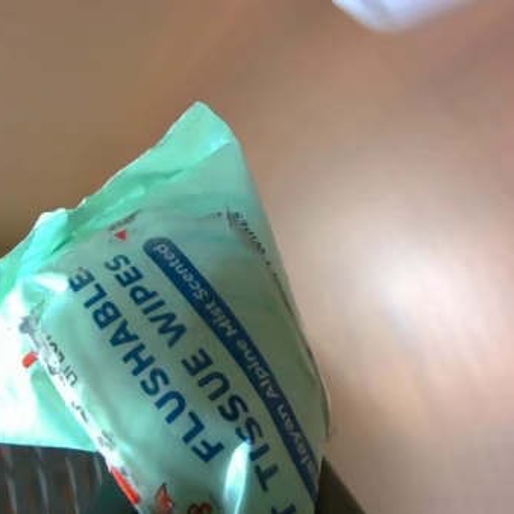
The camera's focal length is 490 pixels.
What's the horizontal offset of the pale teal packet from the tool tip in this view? 17 millimetres left
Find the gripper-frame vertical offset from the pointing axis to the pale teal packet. 29 millimetres up
